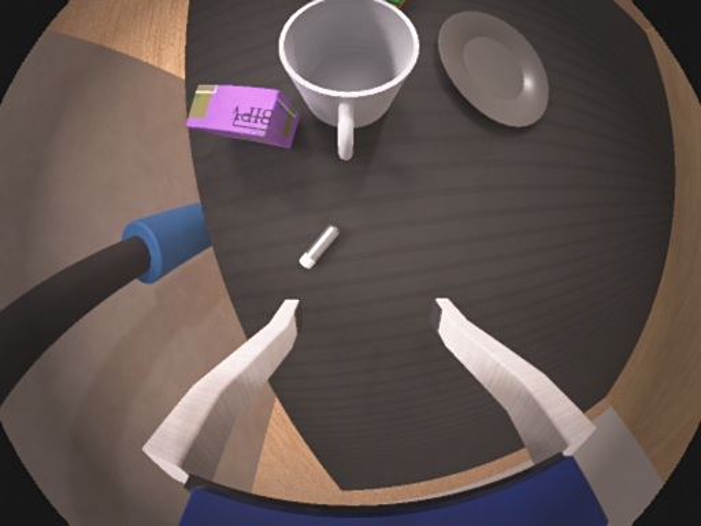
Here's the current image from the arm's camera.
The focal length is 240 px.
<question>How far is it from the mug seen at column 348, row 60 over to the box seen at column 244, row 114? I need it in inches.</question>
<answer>It's about 5.0 in.</answer>
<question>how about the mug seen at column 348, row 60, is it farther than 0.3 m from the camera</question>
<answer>no</answer>
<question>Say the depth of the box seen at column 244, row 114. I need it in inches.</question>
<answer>Looks like 5.3 in.</answer>
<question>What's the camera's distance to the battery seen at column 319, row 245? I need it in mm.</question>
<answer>About 235 mm from the camera.</answer>
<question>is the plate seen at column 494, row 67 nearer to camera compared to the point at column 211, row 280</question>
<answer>yes</answer>
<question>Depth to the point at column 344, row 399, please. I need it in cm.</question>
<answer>I'd estimate 33.7 cm.</answer>
